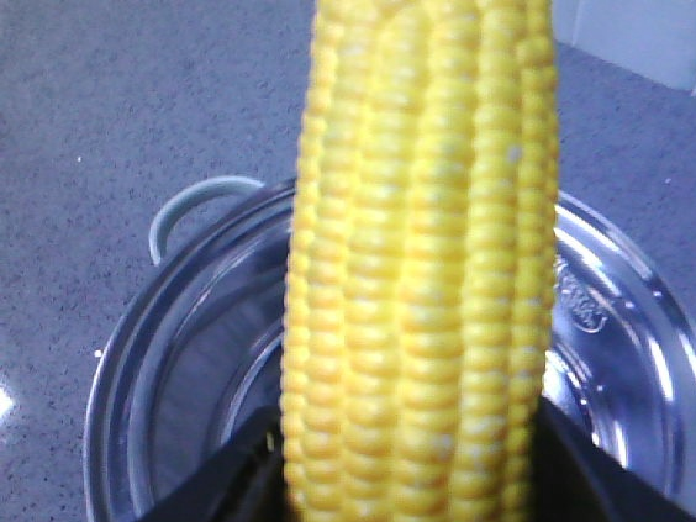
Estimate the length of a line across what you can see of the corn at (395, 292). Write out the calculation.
Actual span ≈ 4.2 cm
Endpoints: (287, 288), (552, 300)
Span in the image = √((552 - 287)² + (300 - 288)²) = 265 px
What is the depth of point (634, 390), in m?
0.251
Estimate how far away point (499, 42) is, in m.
0.090
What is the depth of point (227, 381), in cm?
29.6
